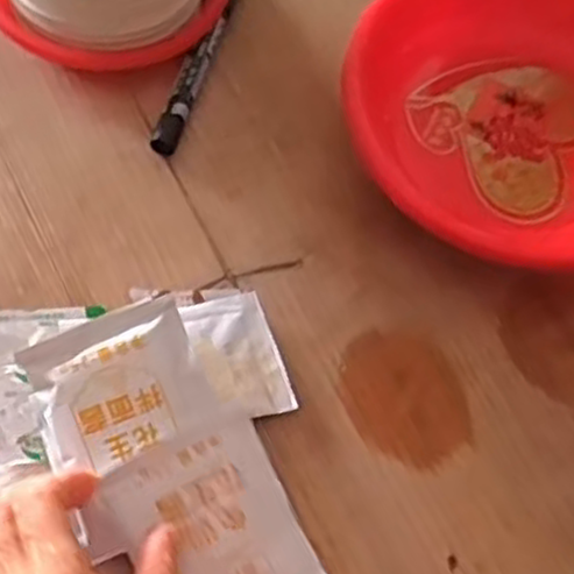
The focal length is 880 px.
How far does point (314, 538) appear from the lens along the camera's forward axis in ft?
1.339

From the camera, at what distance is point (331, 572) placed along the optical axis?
1.321ft

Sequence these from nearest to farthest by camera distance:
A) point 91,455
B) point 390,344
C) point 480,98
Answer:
point 91,455 < point 390,344 < point 480,98

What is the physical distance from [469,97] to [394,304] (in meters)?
0.133

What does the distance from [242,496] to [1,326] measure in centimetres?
14.3

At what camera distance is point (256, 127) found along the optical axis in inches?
19.67

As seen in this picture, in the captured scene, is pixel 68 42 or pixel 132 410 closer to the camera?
pixel 132 410

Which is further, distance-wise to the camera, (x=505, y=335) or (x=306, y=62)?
(x=306, y=62)

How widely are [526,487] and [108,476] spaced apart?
0.665ft

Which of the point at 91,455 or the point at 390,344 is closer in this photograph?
the point at 91,455

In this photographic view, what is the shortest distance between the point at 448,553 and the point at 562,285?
0.526 feet

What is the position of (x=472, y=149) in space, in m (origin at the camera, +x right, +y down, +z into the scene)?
(0.100, -0.074, 0.500)

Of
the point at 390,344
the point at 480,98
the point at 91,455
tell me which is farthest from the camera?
the point at 480,98

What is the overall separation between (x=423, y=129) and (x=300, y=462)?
0.656 feet

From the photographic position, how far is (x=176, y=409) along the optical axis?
400 mm

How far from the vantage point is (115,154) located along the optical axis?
48.0 centimetres

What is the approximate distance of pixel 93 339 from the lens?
400 millimetres

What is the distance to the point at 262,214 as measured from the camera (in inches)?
18.85

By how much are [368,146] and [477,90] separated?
0.099m

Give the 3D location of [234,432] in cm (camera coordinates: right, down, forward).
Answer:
(-2.5, 6.8, 40.4)

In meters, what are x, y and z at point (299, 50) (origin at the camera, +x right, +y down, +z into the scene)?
(0.006, -0.137, 0.526)

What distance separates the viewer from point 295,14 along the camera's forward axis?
537 millimetres

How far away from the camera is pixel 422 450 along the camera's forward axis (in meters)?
0.434
